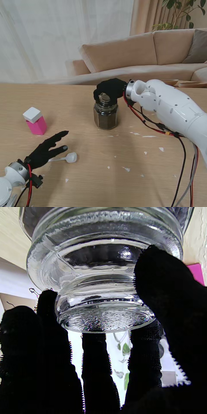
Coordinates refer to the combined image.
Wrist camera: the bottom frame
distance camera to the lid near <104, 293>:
92 mm.
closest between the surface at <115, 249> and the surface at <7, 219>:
The surface at <115, 249>.
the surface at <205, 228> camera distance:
268 mm.
